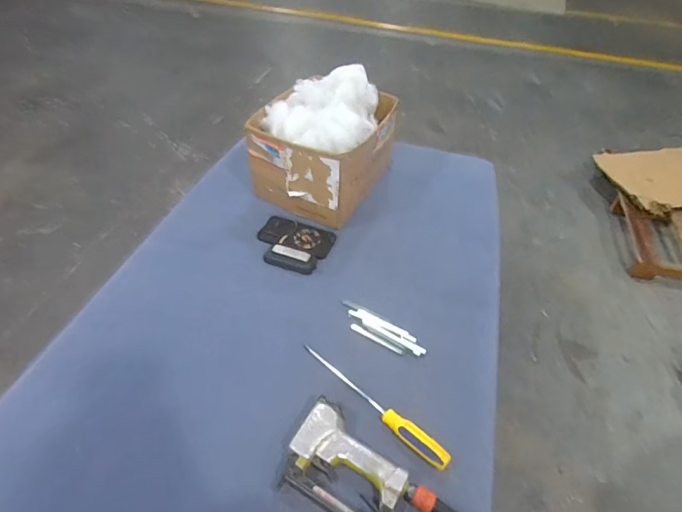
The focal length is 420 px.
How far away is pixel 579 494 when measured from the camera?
1.273 metres

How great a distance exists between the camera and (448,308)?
32.08 inches

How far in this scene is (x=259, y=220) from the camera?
3.190 feet

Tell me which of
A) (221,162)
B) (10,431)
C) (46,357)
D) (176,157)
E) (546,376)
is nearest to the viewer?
(10,431)

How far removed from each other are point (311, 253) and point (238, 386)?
0.318m

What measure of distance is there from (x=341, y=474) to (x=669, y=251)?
6.720 ft

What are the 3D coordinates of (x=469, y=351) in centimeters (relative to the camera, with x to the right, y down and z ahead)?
(23.3, 17.2, 76.6)

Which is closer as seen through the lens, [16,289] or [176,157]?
[16,289]

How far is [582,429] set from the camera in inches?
54.90

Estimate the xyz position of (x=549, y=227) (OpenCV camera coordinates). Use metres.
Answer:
(1.051, -0.142, 2.129)

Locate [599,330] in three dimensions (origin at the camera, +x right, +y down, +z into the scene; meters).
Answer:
(1.024, 0.294, 1.676)

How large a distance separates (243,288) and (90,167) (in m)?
1.927

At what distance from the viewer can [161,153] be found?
7.889 feet

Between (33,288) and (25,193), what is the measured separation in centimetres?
69.5

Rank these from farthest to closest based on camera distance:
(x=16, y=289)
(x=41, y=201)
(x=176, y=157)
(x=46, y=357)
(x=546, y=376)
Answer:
(x=176, y=157) > (x=41, y=201) > (x=16, y=289) > (x=546, y=376) > (x=46, y=357)

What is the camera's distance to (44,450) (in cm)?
62.0

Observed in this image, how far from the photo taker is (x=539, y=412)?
4.713 feet

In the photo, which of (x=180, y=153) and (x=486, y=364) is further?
(x=180, y=153)

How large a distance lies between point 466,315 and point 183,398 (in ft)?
1.707

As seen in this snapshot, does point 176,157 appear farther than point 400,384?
Yes

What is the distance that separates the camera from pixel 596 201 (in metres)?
2.294

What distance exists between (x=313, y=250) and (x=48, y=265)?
147.8 centimetres

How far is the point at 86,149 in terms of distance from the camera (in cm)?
235.4
